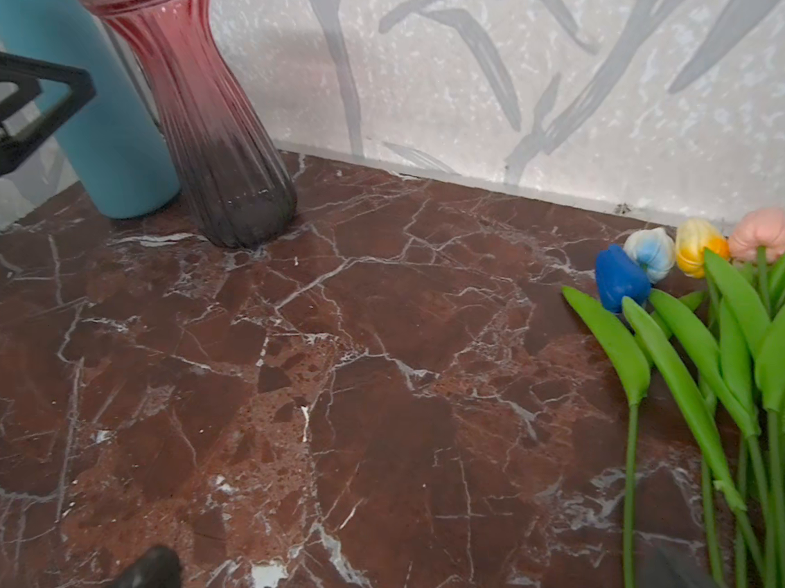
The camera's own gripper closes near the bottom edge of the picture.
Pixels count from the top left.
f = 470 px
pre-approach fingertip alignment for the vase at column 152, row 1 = 185 mm to the left; 117 mm up.
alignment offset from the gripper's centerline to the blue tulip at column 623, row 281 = 145 mm to the right; 44 mm down.
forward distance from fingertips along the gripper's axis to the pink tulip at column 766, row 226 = 232 mm.
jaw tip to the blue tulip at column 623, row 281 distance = 274 mm.
